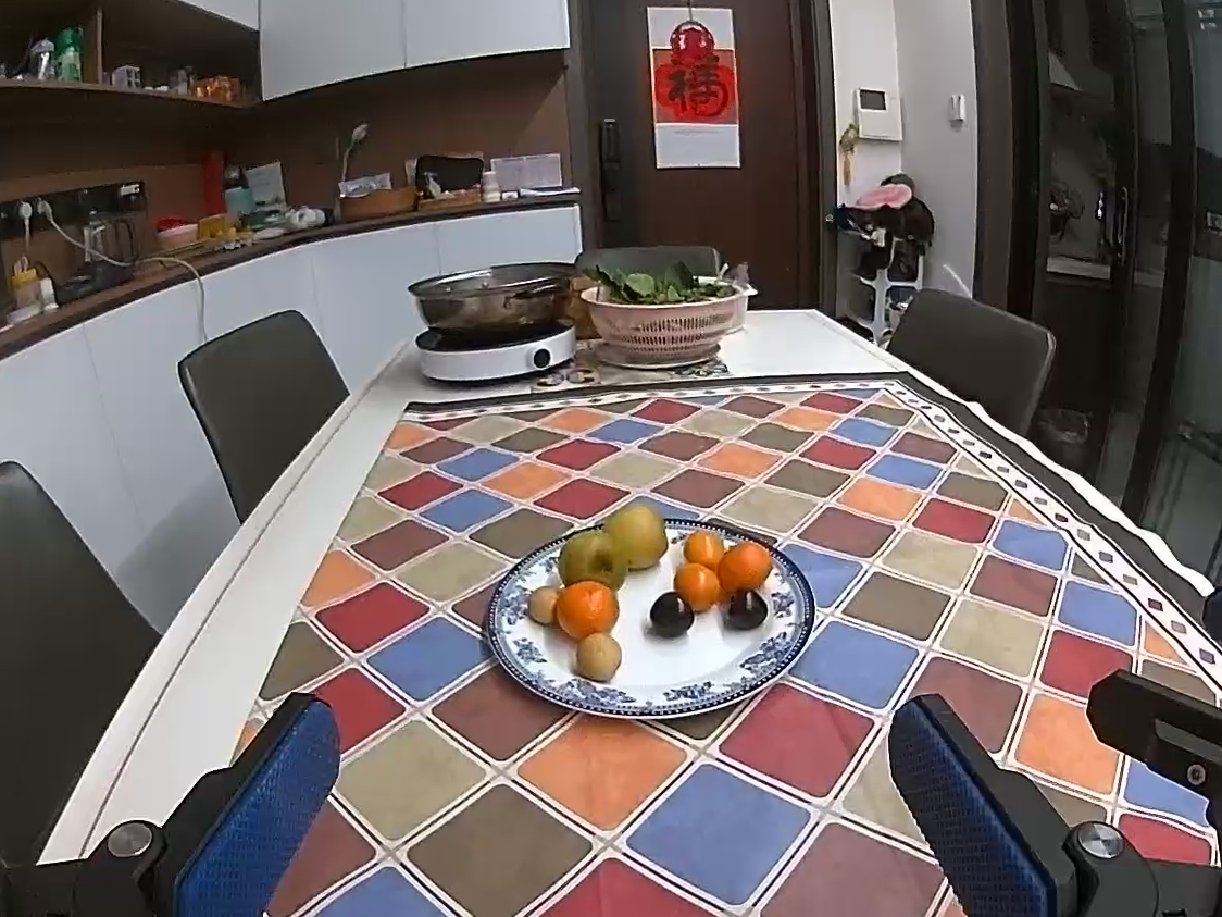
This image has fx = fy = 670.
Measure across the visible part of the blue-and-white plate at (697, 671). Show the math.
Real span: about 21.7 cm
Edges: (488, 645), (813, 598)
Apparent span = sqrt((813 - 488)^2 + (645 - 598)^2) = 328 px
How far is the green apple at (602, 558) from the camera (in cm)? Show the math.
Real span: about 4.6 cm
Edges: (559, 555), (626, 560)
Apparent span = sqrt((626 - 559)^2 + (560 - 555)^2) = 67 px
Depth = focal length * real span / apparent span = 670 * 4.6 / 67 = 46.0 cm
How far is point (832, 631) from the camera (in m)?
0.426
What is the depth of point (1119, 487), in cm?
144.3
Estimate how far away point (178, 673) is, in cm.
40.9
